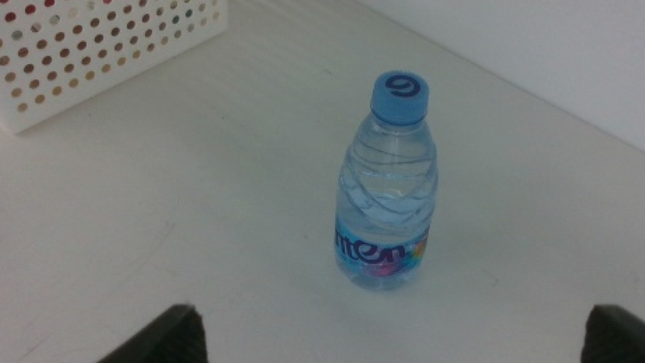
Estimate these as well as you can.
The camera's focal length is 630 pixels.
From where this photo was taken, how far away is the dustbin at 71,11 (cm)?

50.3 cm.

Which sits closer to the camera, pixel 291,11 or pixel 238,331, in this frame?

Pixel 238,331.

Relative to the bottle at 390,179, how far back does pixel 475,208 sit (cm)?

14.3 cm.

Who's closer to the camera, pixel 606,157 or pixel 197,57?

Pixel 606,157.

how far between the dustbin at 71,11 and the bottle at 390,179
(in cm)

30.1 cm.

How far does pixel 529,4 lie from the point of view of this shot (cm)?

55.2 cm.

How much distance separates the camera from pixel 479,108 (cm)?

58.6 cm.

